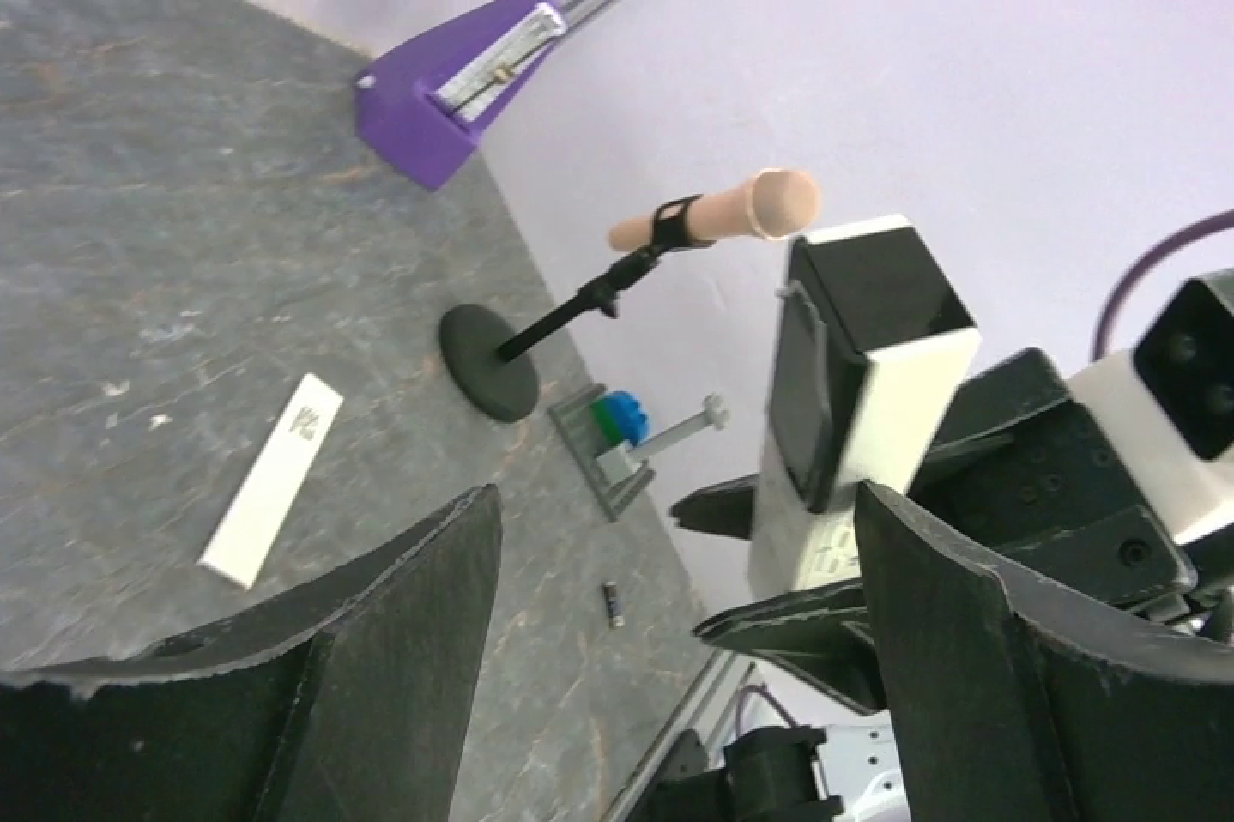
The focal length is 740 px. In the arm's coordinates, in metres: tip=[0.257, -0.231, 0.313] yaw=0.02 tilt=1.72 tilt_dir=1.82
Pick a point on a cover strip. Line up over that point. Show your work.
Cover strip: at (272, 479)
Spot straight below the gripper: (678, 507)
Gap right in the image ≈ 0.007 m (as if seen from straight overhead; perspective puts the point's pixel left of the landing spot)
Gap up in the image ≈ 0.214 m
Image right, in the arm's axes = (cos(yaw), sin(yaw)) = (cos(0.02), sin(0.02)) = (1.000, 0.020)
Image up, in the arm's axes = (-sin(yaw), cos(yaw)) = (-0.020, 1.000)
Move = gap right × image right + gap up × image up = 0.007 × (1.000, 0.020) + 0.214 × (-0.020, 1.000) = (0.003, 0.214) m
New position = tip + move = (0.257, -0.231) + (0.003, 0.214) = (0.260, -0.017) m
Distance to move = √(0.003² + 0.214²) = 0.214 m
Lined up before moving (within 0.02 m)? 0.214 ≥ 0.02, so no
